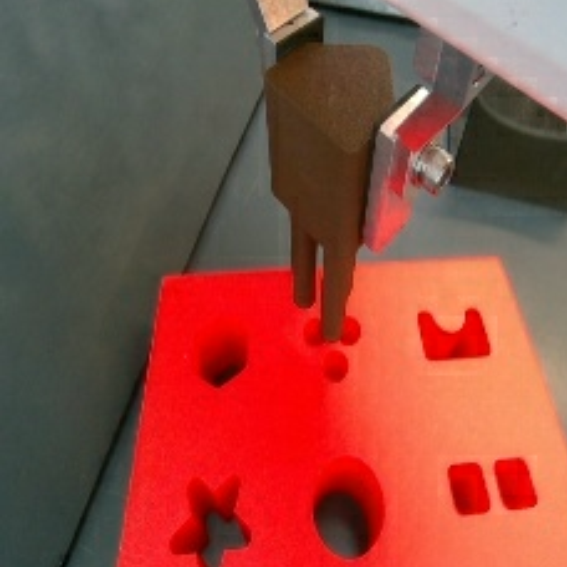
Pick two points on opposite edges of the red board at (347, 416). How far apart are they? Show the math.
True size ≈ 22.8 cm
Opposite edges: (142, 416), (555, 416)
Apparent size = 555 - 142 = 413 px
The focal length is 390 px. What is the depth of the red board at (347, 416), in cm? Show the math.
Distance = focal length × true size / apparent size = 390 × 22.8 / 413 = 21.5 cm
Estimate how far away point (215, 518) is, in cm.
22.1
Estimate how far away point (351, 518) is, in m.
0.229
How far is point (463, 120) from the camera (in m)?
0.417
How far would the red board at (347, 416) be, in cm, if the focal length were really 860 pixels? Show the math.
Distance = focal length × true size / apparent size = 860 × 22.8 / 413 = 47.5 cm
